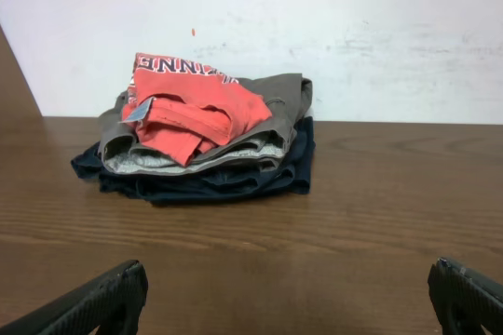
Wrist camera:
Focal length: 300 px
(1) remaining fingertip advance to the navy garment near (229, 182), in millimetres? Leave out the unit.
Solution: 237
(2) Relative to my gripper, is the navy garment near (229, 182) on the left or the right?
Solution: left
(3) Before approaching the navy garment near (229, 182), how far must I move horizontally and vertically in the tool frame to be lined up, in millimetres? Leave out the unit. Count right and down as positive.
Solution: (-69, 98)
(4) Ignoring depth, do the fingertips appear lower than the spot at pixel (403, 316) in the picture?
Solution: no
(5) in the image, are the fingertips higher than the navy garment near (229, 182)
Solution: no
